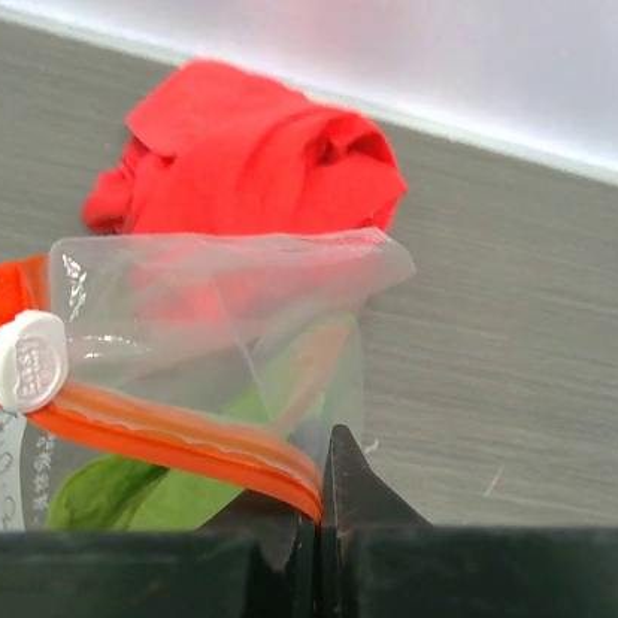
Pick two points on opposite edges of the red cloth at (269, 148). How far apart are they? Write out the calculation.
Real span ≈ 19.6 cm
Edge pixels: (125, 146), (389, 151)
Span in pixels = √((389 − 125)² + (151 − 146)²) = 264 px
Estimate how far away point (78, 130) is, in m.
0.465
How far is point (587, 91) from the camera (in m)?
0.519
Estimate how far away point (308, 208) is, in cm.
38.9
